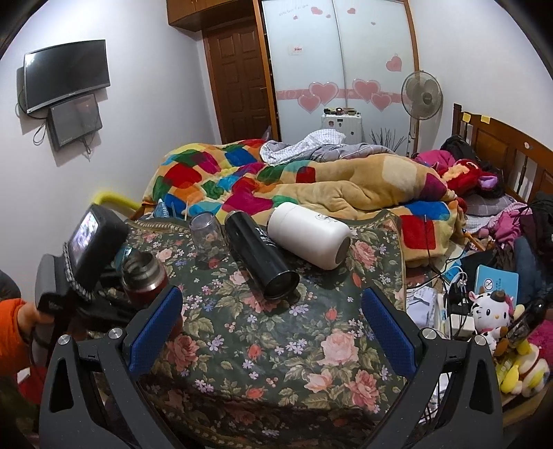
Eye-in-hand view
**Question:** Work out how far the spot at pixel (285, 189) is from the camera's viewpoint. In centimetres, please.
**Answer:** It's roughly 76.7 cm from the lens.

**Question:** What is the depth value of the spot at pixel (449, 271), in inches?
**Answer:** Somewhere near 19.0 in.

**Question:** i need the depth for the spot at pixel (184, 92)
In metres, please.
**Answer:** It's 1.981 m away.

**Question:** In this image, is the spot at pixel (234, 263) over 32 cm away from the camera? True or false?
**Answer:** True

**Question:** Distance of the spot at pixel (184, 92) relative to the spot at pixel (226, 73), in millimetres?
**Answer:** Estimated: 663 mm.

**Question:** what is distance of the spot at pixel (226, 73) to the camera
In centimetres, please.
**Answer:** Its depth is about 221.5 cm.

